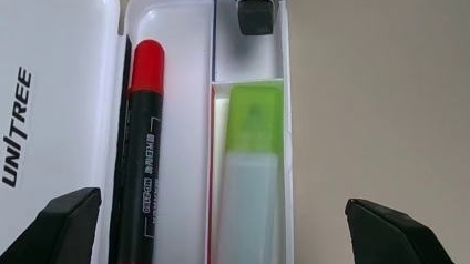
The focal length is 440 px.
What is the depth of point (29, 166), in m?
0.189
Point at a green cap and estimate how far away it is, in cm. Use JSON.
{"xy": [254, 130], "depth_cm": 20.9}
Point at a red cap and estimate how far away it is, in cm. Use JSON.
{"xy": [147, 66], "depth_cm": 22.9}
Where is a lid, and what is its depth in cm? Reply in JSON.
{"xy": [12, 113], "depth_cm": 18.7}
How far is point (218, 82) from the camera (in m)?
0.223
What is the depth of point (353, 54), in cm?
22.5
